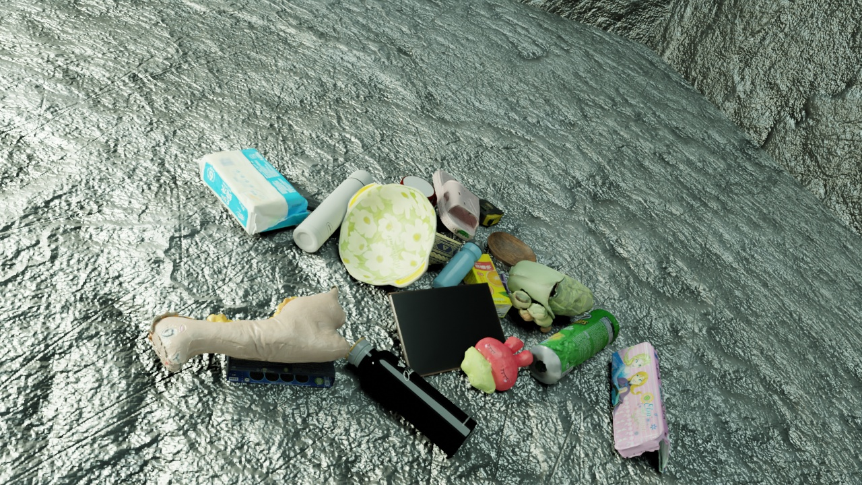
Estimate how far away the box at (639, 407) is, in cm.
108.8
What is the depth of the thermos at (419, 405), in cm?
90.4
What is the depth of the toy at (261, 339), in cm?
86.2
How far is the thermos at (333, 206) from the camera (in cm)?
115.3
